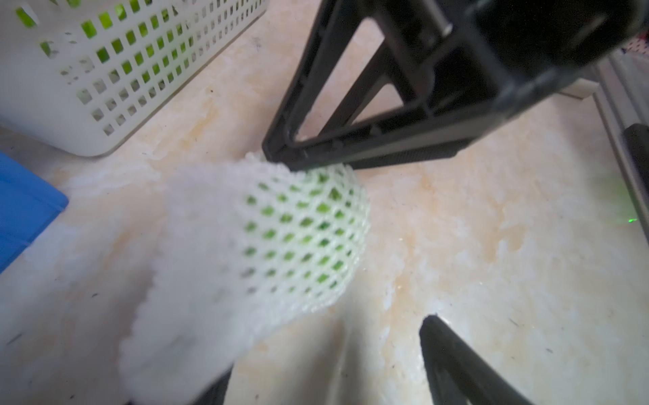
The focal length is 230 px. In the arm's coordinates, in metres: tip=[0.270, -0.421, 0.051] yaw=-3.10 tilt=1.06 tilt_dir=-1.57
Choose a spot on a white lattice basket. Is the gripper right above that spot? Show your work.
White lattice basket: at (95, 59)
Going straight down, the gripper lands at: (323, 337)
Offset right in the picture ≈ -0.134 m
Offset up in the picture ≈ 0.123 m
Picture right, in the arm's axes = (cos(yaw), sin(yaw)) = (cos(-3.10), sin(-3.10)) = (-0.999, -0.042)
Picture up, in the arm's axes = (-sin(yaw), cos(yaw)) = (0.042, -0.999)
Move = offset right · picture right + offset up · picture up = -0.134 · (-0.999, -0.042) + 0.123 · (0.042, -0.999) = (0.139, -0.117) m
New position = tip + move = (0.270, -0.421) + (0.139, -0.117) = (0.409, -0.538) m
Distance to move = √(0.139² + (-0.117)²) = 0.182 m
Lined up (within 0.02 m)? 0.182 ≥ 0.02, so no
